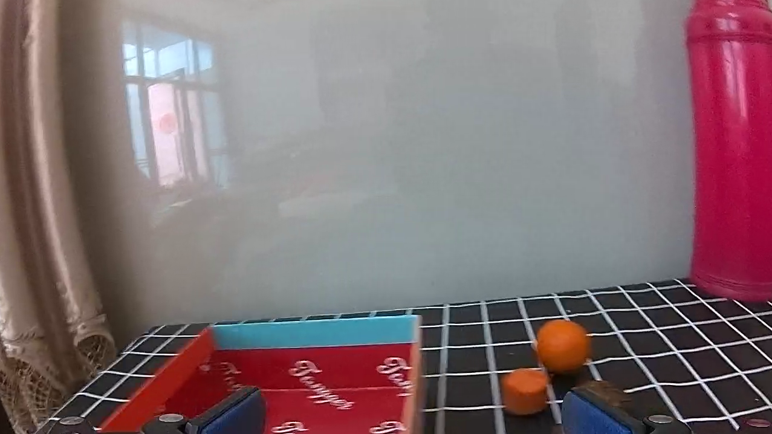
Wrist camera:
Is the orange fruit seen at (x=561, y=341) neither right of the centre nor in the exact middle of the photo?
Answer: no
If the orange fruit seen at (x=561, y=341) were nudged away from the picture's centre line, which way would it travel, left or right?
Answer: right
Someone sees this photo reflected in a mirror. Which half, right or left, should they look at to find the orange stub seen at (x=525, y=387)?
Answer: left
